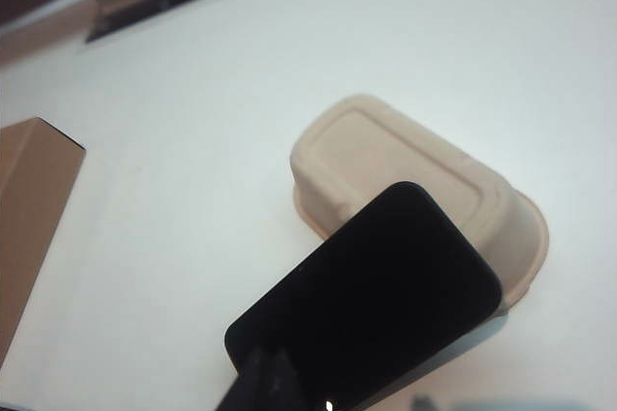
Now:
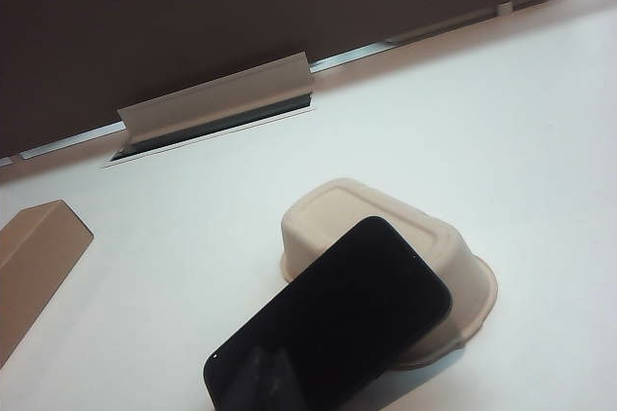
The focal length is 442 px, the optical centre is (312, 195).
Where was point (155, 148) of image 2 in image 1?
[131, 22]
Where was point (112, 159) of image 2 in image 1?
[86, 40]
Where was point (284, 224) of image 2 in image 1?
[293, 161]
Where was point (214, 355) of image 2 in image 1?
[233, 326]
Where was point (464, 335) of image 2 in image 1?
[507, 301]
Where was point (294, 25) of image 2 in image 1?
out of view
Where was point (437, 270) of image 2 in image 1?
[482, 247]
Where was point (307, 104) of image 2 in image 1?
out of view
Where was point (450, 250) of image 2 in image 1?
[499, 215]
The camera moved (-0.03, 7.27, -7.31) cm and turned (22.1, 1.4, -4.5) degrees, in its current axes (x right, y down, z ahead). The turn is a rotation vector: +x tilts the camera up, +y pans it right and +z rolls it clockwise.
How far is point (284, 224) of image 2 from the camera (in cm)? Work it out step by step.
Match in image 1: (293, 161)
Lens distortion: small
Corrected for the turn = (293, 161) rotated by (-22.1, -1.4, 4.5) degrees = (277, 334)
Parallax in y = 334 - 224 = 110 px
Pixels from centre = 334 - 195 = 139 px
Depth = (focal length * move down - pixels from centre * move ahead) / parallax = (442 * 7.27 - 139 * (-7.31)) / 110 = (3213.34 - (-1016.09)) / 110 = 4229.43 / 110 = 38.4 cm
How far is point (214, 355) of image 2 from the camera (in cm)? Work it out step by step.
Match in image 1: (233, 326)
Lens distortion: small
Corrected for the turn = (233, 326) rotated by (-22.1, -1.4, 4.5) degrees = (183, 540)
Parallax in y = 540 - 355 = 185 px
Pixels from centre = 540 - 195 = 345 px
Depth = (focal length * move down - pixels from centre * move ahead) / parallax = (442 * 7.27 - 345 * (-7.31)) / 185 = (3213.34 - (-2521.95)) / 185 = 5735.29 / 185 = 31.0 cm
